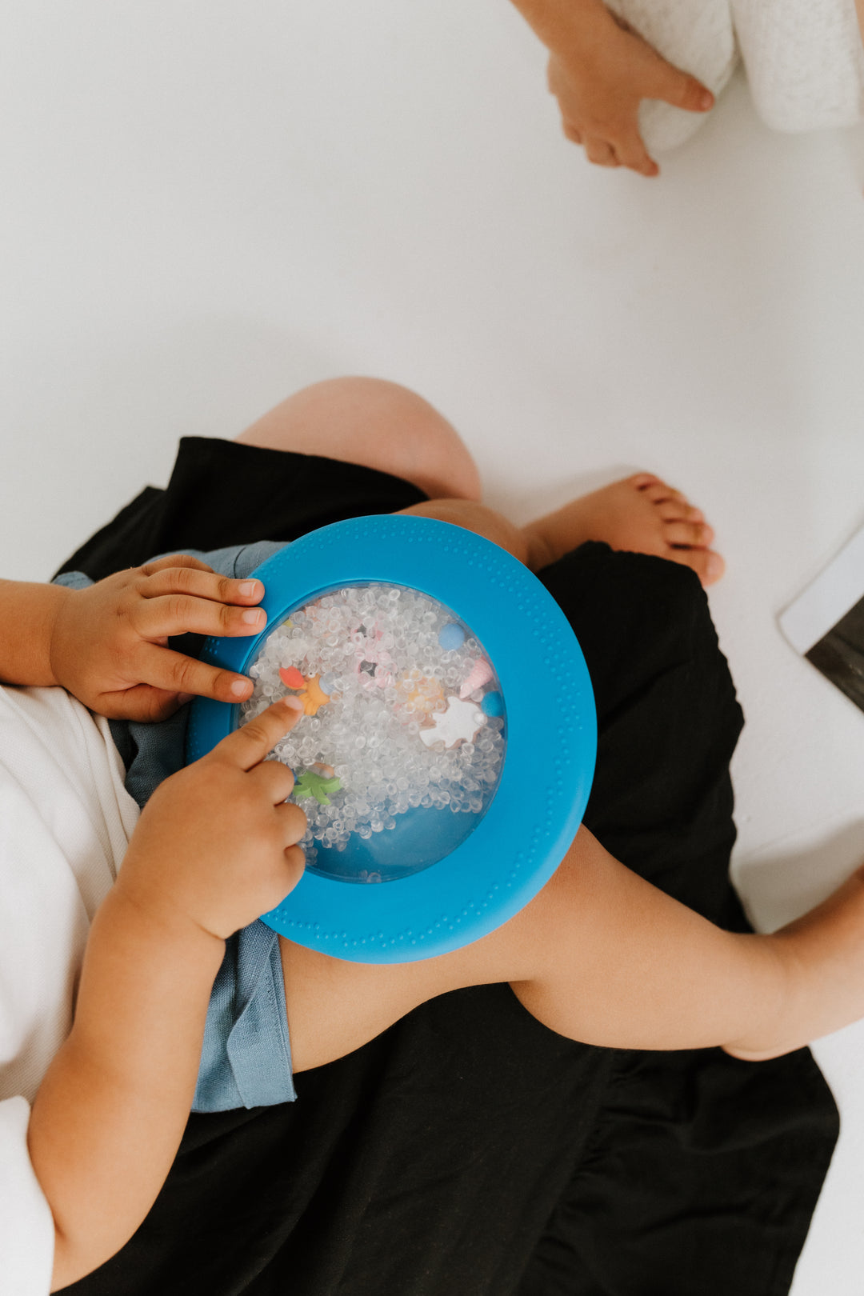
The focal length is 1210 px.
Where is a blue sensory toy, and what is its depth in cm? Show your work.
Pixel: (416, 731)
Opposite edges: (385, 518), (443, 953)
Apparent span = sqrt((443 - 385)^2 + (953 - 518)^2) = 439 px
Actual span: about 18.0 cm
Depth = focal length * actual span / apparent span = 1210 * 18.0 / 439 = 49.6 cm
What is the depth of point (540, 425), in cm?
73.1
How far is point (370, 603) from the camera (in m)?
0.51
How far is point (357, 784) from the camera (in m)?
0.50
